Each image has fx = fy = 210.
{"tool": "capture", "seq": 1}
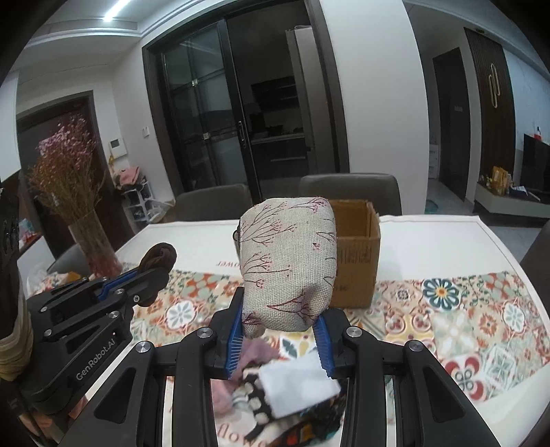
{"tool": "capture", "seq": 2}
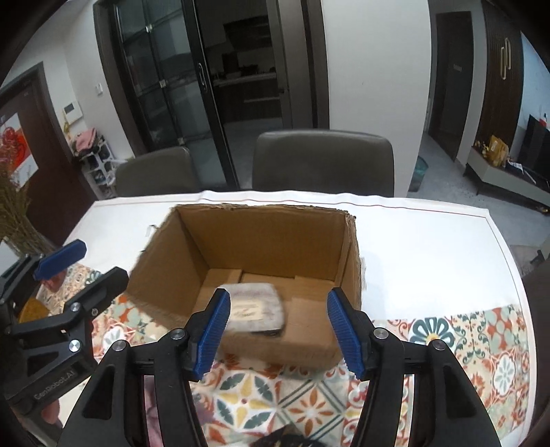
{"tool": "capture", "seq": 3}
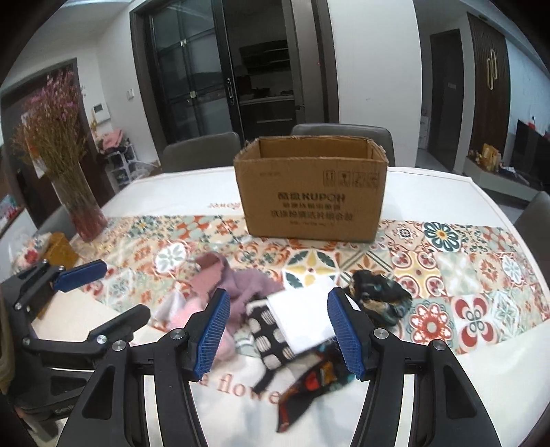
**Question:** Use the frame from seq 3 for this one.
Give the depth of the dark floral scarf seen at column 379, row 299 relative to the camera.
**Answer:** About 22.8 cm.

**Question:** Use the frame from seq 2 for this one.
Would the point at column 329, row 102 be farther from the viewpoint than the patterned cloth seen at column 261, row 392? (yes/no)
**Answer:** Yes.

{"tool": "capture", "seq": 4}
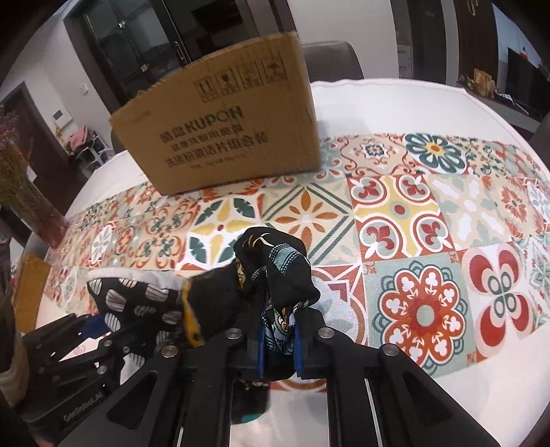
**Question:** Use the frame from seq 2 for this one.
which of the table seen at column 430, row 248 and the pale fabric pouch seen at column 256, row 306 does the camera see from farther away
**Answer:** The table.

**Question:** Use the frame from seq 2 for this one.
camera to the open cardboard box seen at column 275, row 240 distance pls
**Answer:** About 27.8 cm.

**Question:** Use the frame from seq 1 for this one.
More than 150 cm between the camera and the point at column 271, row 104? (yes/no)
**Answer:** Yes.

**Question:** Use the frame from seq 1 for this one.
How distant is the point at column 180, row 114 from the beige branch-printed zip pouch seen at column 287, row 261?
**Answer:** About 196.4 cm.

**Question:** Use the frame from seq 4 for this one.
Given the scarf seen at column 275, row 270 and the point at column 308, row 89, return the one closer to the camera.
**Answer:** The scarf seen at column 275, row 270.

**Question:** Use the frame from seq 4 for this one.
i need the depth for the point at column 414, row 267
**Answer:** About 14.2 cm.

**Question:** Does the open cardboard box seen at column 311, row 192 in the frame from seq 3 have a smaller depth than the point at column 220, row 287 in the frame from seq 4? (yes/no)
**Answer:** No.

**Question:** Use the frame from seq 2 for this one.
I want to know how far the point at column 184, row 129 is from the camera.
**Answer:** About 134.7 cm.

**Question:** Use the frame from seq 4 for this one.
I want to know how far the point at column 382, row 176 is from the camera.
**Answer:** About 20.2 cm.

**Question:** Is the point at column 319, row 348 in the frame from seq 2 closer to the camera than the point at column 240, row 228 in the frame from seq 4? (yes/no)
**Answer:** Yes.

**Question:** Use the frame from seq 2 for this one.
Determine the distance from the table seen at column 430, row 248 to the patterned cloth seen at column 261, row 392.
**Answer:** About 38.9 cm.

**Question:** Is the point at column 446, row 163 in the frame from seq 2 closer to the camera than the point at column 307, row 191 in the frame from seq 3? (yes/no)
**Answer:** No.

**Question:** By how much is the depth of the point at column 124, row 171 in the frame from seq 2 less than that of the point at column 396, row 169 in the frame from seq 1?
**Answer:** 65.5 cm.

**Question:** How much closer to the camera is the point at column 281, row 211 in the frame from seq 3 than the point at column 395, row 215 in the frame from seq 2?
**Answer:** 6.6 cm.

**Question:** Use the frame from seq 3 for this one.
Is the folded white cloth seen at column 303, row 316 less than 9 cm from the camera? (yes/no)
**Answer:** No.

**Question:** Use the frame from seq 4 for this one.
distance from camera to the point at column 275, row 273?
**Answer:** About 10.1 cm.

